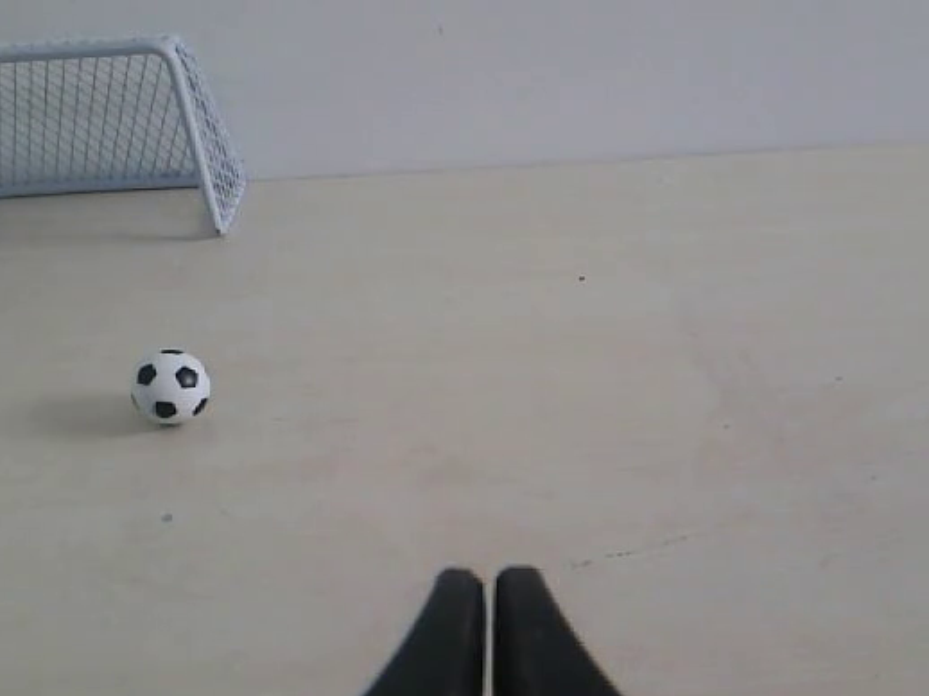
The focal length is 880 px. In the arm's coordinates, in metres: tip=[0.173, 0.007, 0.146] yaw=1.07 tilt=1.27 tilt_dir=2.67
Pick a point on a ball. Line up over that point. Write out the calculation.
Ball: pixel (171, 388)
Going straight down, the gripper lands: below the image
Offset right in the image ~ -0.158 m
Offset up in the image ~ 0.252 m
Image right, in the arm's axes = (cos(yaw), sin(yaw)) = (cos(1.07), sin(1.07)) = (0.480, 0.877)
Image up, in the arm's axes = (-sin(yaw), cos(yaw)) = (-0.877, 0.480)
Move = offset right * image right + offset up * image up = -0.158 * (0.480, 0.877) + 0.252 * (-0.877, 0.480) = (-0.297, -0.018) m
Target = tip + move = (0.173, 0.007) + (-0.297, -0.018) = (-0.124, -0.011) m
Distance to move = sqrt((-0.297)**2 + (-0.018)**2) = 0.298 m
Lined up already (within 0.02 m)? 0.298 >= 0.02, so no
